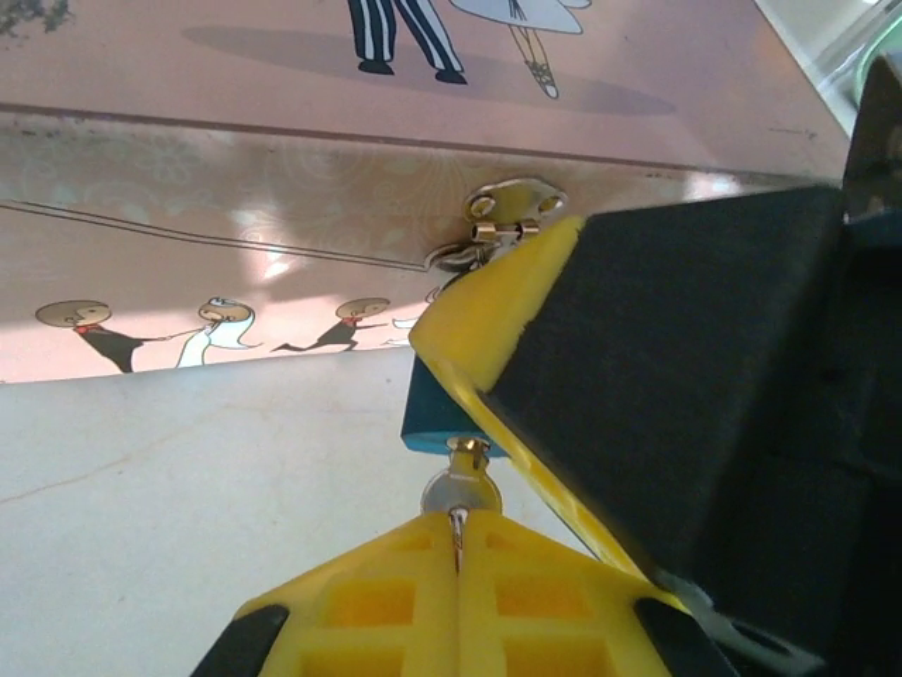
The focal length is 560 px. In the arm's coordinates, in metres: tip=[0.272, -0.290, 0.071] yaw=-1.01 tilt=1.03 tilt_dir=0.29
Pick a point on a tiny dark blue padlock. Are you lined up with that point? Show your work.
Tiny dark blue padlock: at (443, 426)
Going straight down, the gripper lands at: (461, 544)
Offset right in the picture ≈ -0.006 m
Offset up in the picture ≈ 0.017 m
Picture right, in the arm's axes = (cos(yaw), sin(yaw)) = (cos(-1.01), sin(-1.01)) = (0.532, -0.847)
Picture up, in the arm's axes = (-sin(yaw), cos(yaw)) = (0.847, 0.532)
Move = offset right × picture right + offset up × picture up = -0.006 × (0.532, -0.847) + 0.017 × (0.847, 0.532) = (0.011, 0.014) m
Goal = tip + move = (0.272, -0.290) + (0.011, 0.014) = (0.283, -0.276) m
Length of the move = √(0.011² + 0.014²) = 0.018 m
Lined up (within 0.02 m)? 0.018 < 0.02, so yes
